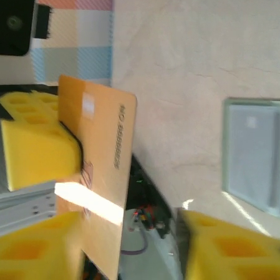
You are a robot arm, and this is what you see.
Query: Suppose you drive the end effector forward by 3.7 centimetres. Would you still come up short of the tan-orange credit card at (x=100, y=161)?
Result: no
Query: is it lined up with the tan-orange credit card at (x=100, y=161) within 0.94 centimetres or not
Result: no
